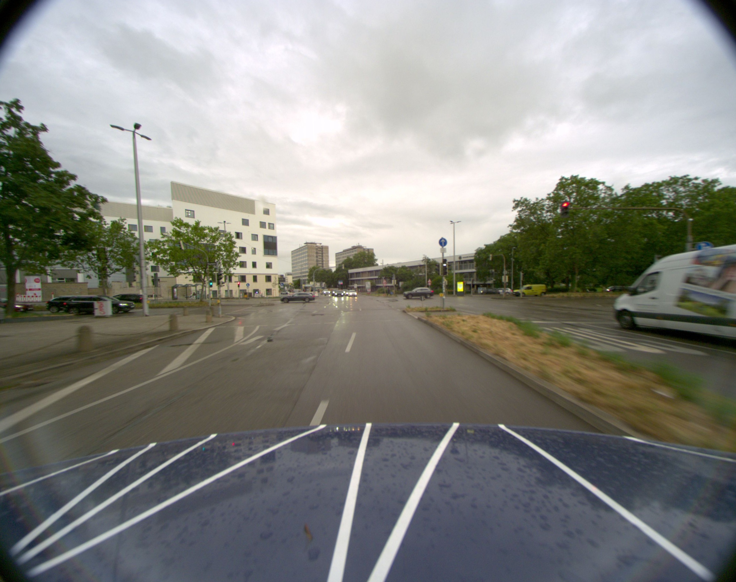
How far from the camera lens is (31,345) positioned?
8.41 metres

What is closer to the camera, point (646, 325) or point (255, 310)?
point (646, 325)

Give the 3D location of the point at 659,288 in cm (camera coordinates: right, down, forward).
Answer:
(979, -19, 872)

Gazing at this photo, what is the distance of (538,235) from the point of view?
35.5 m

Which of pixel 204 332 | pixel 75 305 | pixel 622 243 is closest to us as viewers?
pixel 204 332

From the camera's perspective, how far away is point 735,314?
6157 millimetres

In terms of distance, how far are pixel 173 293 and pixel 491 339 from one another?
5149 cm

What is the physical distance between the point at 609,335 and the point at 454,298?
30.3 meters

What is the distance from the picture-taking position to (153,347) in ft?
28.1

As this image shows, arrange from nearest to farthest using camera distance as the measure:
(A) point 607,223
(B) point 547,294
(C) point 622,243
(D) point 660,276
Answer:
1. (D) point 660,276
2. (A) point 607,223
3. (C) point 622,243
4. (B) point 547,294

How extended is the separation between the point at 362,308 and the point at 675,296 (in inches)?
724

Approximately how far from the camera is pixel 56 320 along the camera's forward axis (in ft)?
52.0

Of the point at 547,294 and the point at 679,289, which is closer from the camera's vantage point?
the point at 679,289

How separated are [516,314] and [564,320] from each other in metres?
3.12

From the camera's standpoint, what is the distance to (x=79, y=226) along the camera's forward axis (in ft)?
53.5

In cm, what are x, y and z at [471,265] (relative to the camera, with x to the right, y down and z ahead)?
(2957, -807, 7479)

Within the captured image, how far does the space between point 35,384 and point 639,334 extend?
55.5 feet

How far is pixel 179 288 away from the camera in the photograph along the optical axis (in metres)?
54.6

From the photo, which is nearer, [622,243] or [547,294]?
[622,243]

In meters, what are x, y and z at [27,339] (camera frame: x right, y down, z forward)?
(-12.66, 1.67, 9.56)

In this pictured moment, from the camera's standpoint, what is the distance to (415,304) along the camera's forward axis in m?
28.7

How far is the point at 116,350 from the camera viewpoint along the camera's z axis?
302 inches

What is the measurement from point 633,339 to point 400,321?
28.5ft
